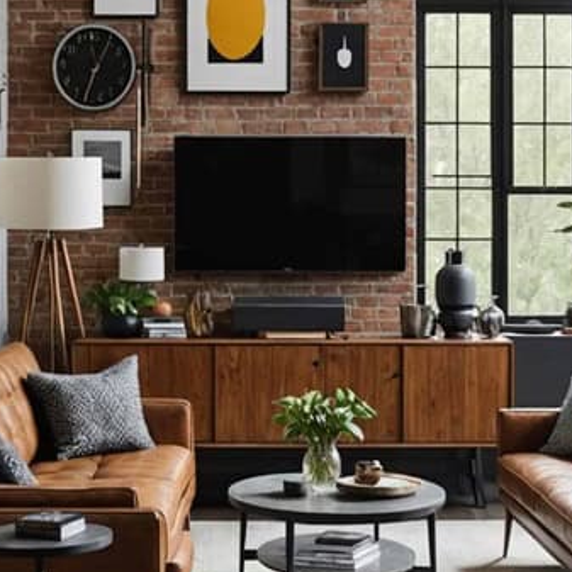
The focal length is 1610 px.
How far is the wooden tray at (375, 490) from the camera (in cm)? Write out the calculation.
Opposite edges: (336, 486), (420, 486)
Real size ≈ 32.1 cm
Apparent size = 420 - 336 = 84 px
Depth = focal length * real size / apparent size = 1610 * 32.1 / 84 = 615.2 cm
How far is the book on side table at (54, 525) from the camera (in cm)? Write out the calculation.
Opposite edges: (14, 526), (86, 526)
Real size ≈ 20.6 cm
Apparent size = 86 - 14 = 72 px
Depth = focal length * real size / apparent size = 1610 * 20.6 / 72 = 460.6 cm
